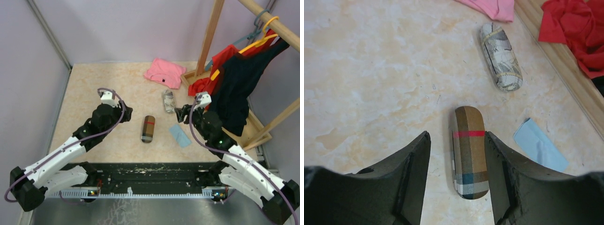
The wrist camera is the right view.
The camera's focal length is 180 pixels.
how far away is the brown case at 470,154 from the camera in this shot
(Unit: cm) approx. 30 cm
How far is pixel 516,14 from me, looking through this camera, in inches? approx. 19 in
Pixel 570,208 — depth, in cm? approx. 4 cm
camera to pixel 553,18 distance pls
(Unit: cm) approx. 43 cm
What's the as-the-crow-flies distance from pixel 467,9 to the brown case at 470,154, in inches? approx. 13 in
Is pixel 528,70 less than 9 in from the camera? no
